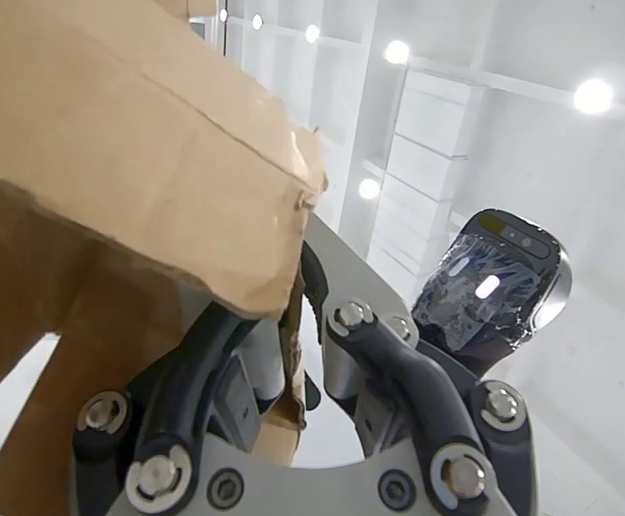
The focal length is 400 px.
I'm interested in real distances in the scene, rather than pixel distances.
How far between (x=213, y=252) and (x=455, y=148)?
5.89 m

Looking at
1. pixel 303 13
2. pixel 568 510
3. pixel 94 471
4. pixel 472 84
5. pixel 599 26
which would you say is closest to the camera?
pixel 94 471

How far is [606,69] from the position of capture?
4.04 meters

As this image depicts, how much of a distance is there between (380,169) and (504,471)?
6923 millimetres

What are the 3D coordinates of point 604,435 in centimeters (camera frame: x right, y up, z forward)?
(304.1, -185.7, 426.4)

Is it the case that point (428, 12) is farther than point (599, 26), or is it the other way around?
point (428, 12)

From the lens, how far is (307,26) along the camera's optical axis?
711.8 cm

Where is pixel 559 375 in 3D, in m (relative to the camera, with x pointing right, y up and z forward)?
(2.766, -1.310, 4.590)

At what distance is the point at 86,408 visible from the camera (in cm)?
7.6

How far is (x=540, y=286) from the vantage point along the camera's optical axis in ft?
1.72

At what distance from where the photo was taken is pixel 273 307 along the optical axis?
3.12 inches

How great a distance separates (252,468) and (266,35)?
30.036ft

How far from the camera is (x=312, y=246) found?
110 millimetres

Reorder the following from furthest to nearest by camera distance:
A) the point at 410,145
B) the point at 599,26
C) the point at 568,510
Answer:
the point at 410,145 → the point at 568,510 → the point at 599,26

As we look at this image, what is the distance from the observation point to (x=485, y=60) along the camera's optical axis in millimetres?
5061

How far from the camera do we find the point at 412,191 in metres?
6.03

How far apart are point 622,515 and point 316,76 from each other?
7.35m

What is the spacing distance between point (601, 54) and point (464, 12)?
1.90m

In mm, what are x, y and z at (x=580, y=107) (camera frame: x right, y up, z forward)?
(3046, 1681, 4302)

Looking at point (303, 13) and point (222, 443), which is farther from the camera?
point (303, 13)

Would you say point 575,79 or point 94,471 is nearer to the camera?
point 94,471

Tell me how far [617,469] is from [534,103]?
4090 millimetres

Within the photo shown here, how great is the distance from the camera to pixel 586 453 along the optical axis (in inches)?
173.60
